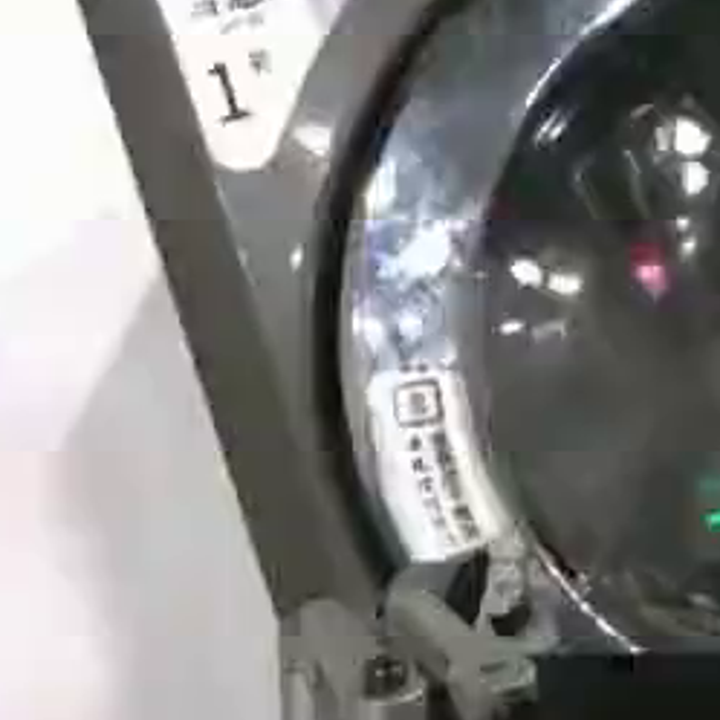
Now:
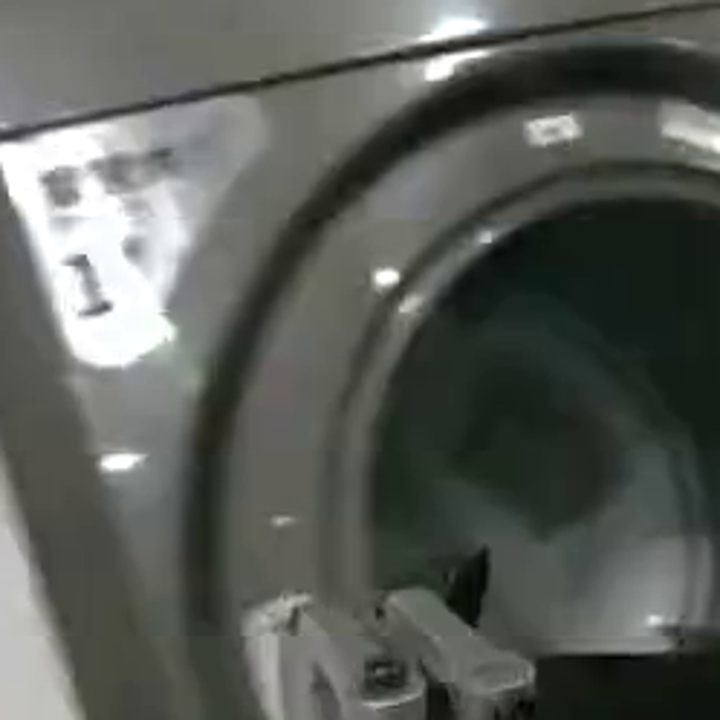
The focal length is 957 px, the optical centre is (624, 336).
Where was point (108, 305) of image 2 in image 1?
[243, 112]
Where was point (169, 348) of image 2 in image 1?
[297, 154]
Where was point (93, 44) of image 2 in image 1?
out of view
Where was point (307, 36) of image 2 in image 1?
out of view
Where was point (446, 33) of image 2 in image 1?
out of view
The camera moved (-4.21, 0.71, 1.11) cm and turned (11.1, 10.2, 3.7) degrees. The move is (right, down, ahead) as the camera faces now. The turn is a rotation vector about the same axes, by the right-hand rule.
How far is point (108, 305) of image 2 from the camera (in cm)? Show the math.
Match in image 1: (243, 112)
Lens distortion: small
Without the rotation = (243, 112) rotated by (-11.1, -10.2, -3.7) degrees = (32, 322)
Disparity in x = 32 - 108 = -76 px
Pixels from centre = 32 - 624 = -592 px
Depth = (focal length * move right - pixels from centre * move ahead) / disparity = (957 * (-4.21) - (-592) * 1.11) / (-76) = (-4028.97 - (-657.12)) / (-76) = -3371.85 / (-76) = 44.4 cm
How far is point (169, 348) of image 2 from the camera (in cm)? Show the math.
Match in image 1: (297, 154)
Lens distortion: small
Without the rotation = (297, 154) rotated by (-11.1, -10.2, -3.7) degrees = (93, 363)
Disparity in x = 93 - 169 = -76 px
Pixels from centre = 93 - 624 = -531 px
Depth = (focal length * move right - pixels from centre * move ahead) / disparity = (957 * (-4.21) - (-531) * 1.11) / (-76) = (-4028.97 - (-589.41)) / (-76) = -3439.56 / (-76) = 45.3 cm
